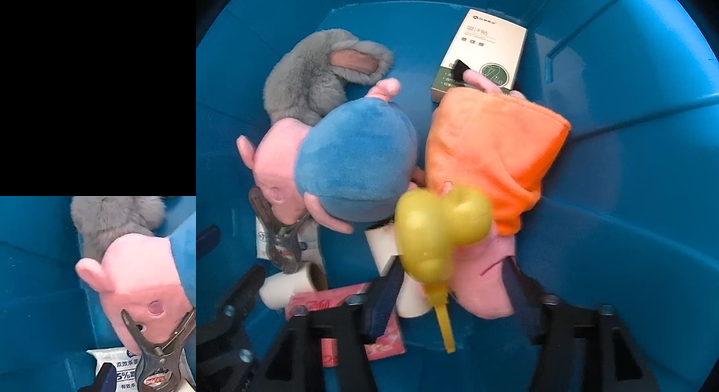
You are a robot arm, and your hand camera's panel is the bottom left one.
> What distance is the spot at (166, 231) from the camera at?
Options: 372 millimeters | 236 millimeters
236 millimeters
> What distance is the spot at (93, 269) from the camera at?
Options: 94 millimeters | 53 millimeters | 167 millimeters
167 millimeters
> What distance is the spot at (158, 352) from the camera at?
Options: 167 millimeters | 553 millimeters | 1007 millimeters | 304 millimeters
167 millimeters
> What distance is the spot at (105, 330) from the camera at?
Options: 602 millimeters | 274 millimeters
274 millimeters
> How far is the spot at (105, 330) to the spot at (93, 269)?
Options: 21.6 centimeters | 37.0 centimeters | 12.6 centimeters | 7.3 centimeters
12.6 centimeters
